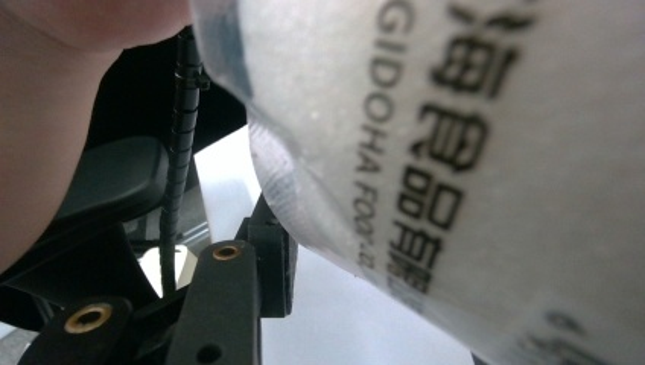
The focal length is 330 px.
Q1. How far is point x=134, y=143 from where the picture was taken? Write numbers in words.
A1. Twenty-seven centimetres

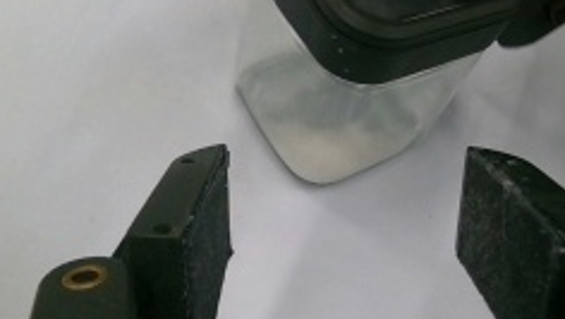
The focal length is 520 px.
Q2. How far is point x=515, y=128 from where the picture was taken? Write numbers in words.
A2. Twenty-five centimetres

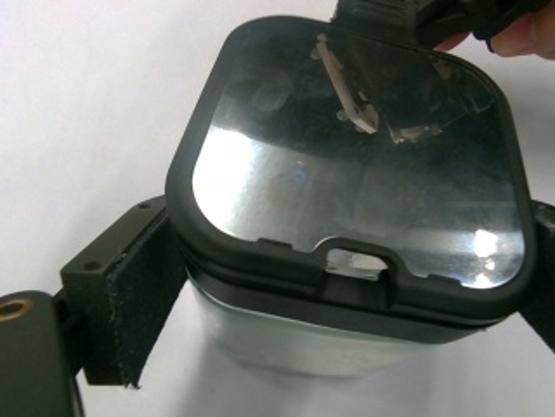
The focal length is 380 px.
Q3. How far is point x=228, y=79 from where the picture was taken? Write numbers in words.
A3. Eight centimetres

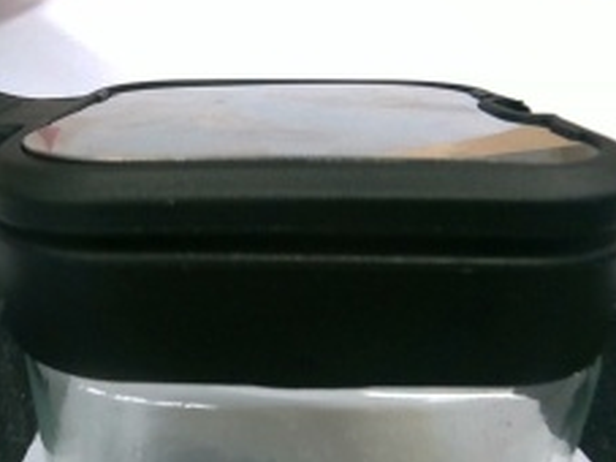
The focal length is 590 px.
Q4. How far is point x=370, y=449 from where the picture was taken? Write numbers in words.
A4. Seven centimetres

